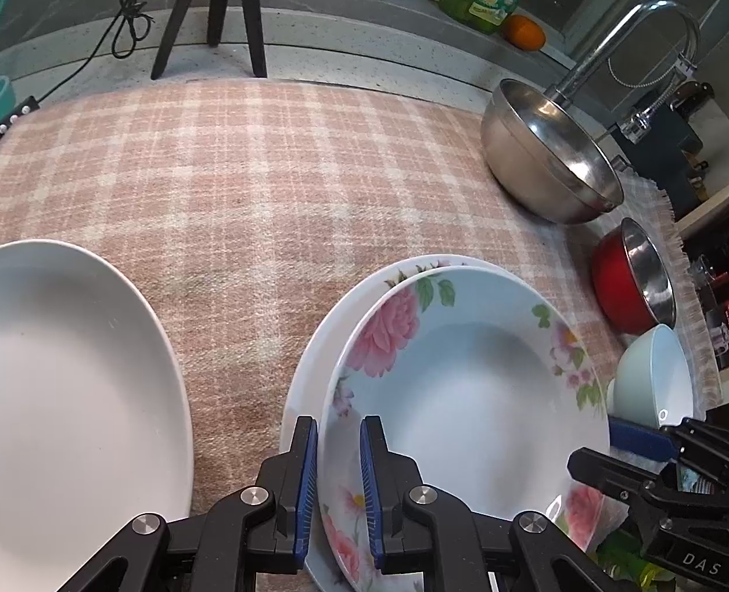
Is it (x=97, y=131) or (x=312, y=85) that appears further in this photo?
(x=312, y=85)

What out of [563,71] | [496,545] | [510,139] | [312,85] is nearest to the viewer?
[496,545]

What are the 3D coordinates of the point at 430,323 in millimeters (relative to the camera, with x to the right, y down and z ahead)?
(30, 12, 160)

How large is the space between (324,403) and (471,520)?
63 mm

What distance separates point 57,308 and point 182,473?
101 millimetres

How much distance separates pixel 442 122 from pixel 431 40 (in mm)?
201

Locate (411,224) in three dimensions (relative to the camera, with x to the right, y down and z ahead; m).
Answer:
(0.030, -0.046, 0.225)

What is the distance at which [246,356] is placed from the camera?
153mm

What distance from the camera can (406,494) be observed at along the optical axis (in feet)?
0.24

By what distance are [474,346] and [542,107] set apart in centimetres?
27.2

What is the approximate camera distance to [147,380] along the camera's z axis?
120 millimetres

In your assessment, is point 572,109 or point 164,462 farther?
point 572,109

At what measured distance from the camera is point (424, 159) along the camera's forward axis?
0.867 ft

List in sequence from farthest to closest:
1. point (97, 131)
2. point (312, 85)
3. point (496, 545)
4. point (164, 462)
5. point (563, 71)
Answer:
point (563, 71), point (312, 85), point (97, 131), point (164, 462), point (496, 545)

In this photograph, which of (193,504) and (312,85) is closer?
(193,504)

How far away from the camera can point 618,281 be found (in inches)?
9.70

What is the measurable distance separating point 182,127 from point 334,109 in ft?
0.39

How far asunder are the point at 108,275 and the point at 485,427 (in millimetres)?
194

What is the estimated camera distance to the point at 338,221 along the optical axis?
0.20 meters

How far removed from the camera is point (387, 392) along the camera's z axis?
0.14 metres

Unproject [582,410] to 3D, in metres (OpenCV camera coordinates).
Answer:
(0.132, 0.064, 0.177)

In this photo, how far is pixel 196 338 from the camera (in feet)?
0.50

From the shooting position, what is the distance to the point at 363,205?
0.22 metres
